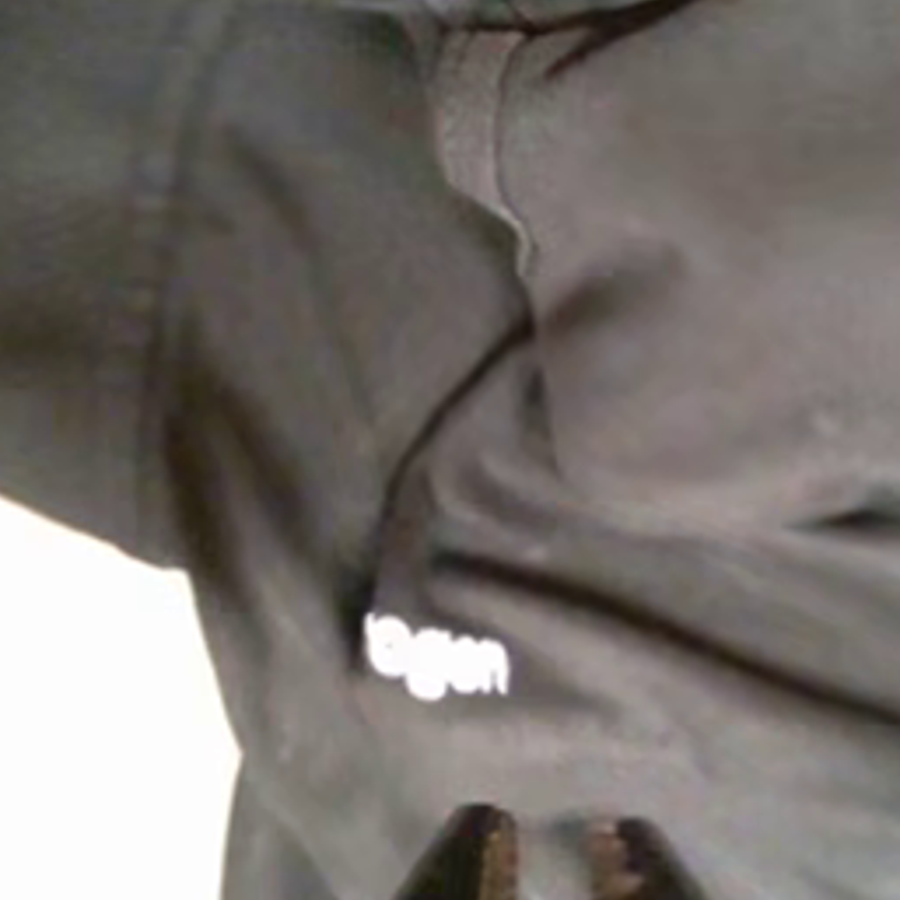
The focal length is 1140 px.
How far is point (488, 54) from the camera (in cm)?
18.9
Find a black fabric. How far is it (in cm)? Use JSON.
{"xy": [614, 246], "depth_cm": 20.2}
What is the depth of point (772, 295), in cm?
20.6
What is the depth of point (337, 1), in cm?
18.4
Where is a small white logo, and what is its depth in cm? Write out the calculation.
Position in the image: (442, 663)
Endpoints: (366, 648), (506, 682)
Apparent size = √((506 − 366)² + (682 − 648)²) = 144 px
Physical size ≈ 2.8 cm
Distance from the camera = focal length × physical size ÷ apparent size = 1140 × 2.8 ÷ 144 = 22.2 cm
